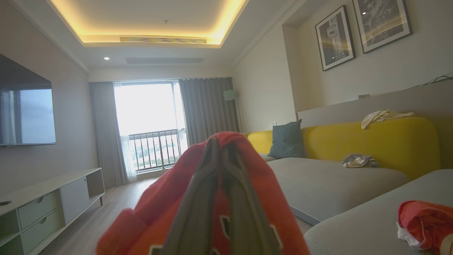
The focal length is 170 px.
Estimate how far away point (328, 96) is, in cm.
213.5
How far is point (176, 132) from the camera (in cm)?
367.2
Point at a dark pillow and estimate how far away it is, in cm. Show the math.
Pixel: (287, 148)
Edges: (272, 140), (302, 138)
Apparent size = sqrt((302 - 272)^2 + (140 - 138)^2) = 30 px
Real size ≈ 34.3 cm
Distance = focal length * real size / apparent size = 170 * 34.3 / 30 = 194.4 cm
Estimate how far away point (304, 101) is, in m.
2.378
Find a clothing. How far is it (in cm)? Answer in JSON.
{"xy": [381, 115], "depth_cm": 123.1}
